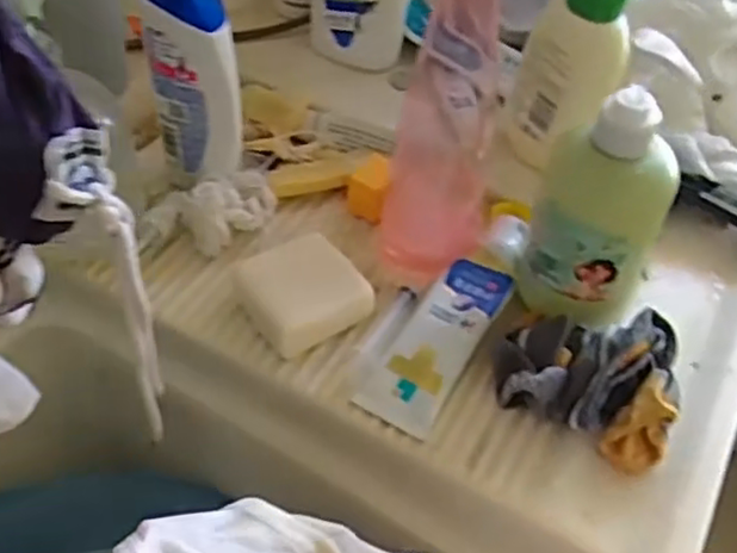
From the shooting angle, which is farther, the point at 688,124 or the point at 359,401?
the point at 688,124

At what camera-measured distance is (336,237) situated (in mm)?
535

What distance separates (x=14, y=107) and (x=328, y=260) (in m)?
0.245

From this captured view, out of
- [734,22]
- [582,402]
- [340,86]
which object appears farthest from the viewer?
[340,86]

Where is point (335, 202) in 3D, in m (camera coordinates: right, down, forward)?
(-0.023, -0.053, 0.554)

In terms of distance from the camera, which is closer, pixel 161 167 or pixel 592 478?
pixel 592 478

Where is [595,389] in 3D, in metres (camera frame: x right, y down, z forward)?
(0.122, 0.061, 0.417)

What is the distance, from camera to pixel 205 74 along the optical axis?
47.4 cm

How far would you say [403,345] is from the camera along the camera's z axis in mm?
460

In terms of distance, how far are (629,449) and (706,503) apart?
0.153 ft

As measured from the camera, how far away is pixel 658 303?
0.519 metres

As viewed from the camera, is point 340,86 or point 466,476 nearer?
point 466,476

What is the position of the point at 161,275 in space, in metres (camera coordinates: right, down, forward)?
(-0.133, 0.000, 0.499)

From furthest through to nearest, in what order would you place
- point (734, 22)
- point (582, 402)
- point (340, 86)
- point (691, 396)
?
point (340, 86) > point (734, 22) > point (691, 396) > point (582, 402)

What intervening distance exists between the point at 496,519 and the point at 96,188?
0.891 feet

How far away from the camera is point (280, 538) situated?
35.9 cm

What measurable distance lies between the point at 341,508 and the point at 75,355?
21.7 cm

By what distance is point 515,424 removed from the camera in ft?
1.450

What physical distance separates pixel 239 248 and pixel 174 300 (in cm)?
6.2

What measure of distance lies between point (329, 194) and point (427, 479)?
0.221 m

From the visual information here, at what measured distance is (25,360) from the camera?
1.742 feet

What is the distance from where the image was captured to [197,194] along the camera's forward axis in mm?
500

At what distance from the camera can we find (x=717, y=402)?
458mm
